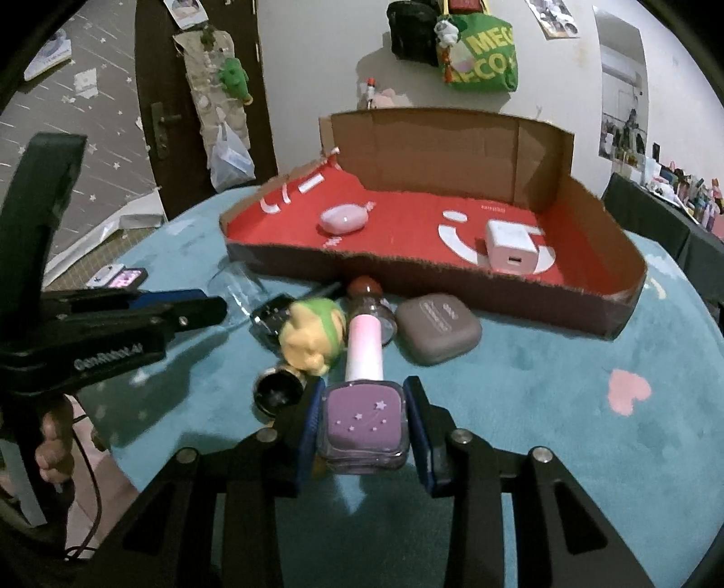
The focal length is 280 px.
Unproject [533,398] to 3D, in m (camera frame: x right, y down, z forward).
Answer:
(0.101, 0.050, 0.137)

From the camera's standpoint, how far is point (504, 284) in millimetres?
163

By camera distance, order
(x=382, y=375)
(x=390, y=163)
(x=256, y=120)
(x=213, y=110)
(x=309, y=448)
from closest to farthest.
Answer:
(x=309, y=448) → (x=382, y=375) → (x=390, y=163) → (x=213, y=110) → (x=256, y=120)

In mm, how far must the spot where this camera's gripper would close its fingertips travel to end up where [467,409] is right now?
60

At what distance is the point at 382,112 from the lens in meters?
0.33

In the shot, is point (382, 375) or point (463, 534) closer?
point (463, 534)

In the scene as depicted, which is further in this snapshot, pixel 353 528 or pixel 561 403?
pixel 561 403

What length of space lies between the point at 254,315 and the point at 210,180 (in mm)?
1248

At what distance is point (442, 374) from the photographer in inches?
6.26

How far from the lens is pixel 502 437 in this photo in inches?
4.85

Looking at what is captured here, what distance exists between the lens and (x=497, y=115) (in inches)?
10.75

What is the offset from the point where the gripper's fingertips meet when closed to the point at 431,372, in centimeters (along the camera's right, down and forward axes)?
(4.0, -0.1, 3.2)

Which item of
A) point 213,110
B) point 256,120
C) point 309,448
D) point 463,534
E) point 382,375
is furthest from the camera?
point 256,120

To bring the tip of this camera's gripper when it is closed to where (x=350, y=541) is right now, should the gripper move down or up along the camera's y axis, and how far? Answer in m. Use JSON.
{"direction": "down", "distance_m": 0.064}

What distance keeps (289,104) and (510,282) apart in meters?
1.62

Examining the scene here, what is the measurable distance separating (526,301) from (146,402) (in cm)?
28.2

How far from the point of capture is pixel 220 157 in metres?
0.96

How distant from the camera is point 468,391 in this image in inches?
5.81

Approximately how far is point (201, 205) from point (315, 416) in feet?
2.06

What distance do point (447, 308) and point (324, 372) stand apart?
0.09m

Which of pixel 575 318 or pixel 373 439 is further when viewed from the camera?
pixel 575 318

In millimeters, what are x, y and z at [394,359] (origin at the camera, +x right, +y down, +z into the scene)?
(20, 28, 171)

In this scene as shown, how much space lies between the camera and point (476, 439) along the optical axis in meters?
0.07

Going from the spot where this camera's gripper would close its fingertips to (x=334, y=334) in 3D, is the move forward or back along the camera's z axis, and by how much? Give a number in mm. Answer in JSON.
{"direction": "forward", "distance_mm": 26}

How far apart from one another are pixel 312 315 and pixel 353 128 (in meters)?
0.36

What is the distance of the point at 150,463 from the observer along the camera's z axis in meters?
0.12

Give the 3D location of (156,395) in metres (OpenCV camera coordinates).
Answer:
(-0.151, 0.060, 0.155)
